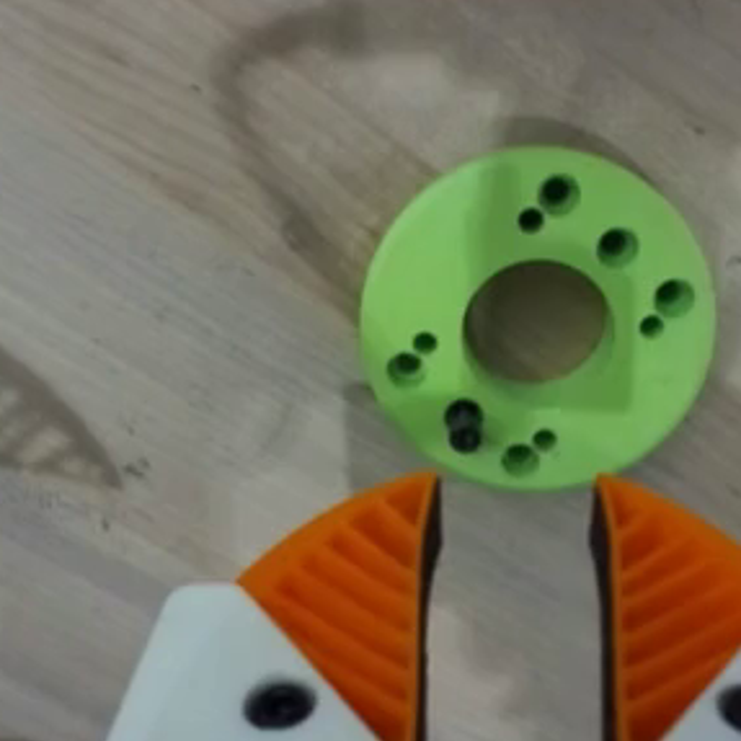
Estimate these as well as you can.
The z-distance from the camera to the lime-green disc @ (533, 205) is twenty-two centimetres.
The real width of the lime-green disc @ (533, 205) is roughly nine centimetres.
